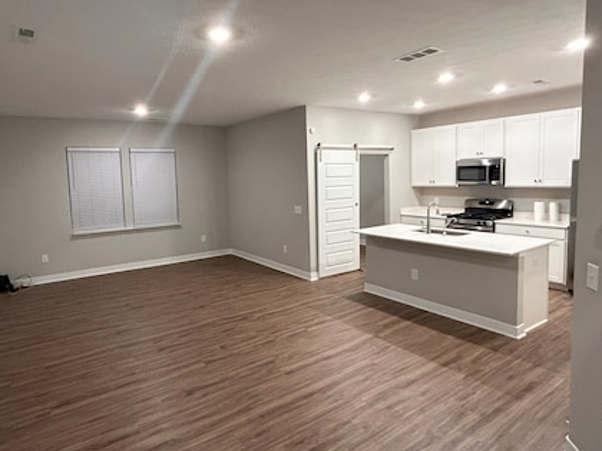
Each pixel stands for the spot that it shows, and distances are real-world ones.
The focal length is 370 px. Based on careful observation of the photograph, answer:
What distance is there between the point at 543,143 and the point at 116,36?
215 inches

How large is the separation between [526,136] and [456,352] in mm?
3647

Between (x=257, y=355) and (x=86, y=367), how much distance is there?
58.8 inches

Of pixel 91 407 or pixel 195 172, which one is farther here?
pixel 195 172

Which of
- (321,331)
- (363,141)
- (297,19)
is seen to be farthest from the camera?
(363,141)

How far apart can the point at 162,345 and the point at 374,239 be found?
9.46 ft

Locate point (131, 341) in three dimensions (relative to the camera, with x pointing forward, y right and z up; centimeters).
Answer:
(366, -173, -116)

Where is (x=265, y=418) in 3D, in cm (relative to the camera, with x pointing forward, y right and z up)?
(252, -25, -127)

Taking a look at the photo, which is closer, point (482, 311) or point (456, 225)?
point (482, 311)

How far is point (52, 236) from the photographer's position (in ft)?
18.6

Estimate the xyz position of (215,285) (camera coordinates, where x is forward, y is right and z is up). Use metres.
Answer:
(5.51, -1.31, -0.89)

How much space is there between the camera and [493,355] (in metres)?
3.41

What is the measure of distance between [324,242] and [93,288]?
3582mm

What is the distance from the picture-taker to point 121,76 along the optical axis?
343 centimetres

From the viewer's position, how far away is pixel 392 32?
8.96 feet

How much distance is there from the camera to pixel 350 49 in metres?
3.06

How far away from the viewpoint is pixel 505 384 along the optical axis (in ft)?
9.78

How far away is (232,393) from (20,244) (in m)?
4.76

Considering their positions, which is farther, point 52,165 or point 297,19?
point 52,165

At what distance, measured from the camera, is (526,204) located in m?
5.99

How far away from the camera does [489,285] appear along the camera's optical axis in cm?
389

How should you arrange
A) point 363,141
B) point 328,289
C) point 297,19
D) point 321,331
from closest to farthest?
point 297,19 < point 321,331 < point 328,289 < point 363,141

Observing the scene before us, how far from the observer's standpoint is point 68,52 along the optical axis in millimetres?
2700
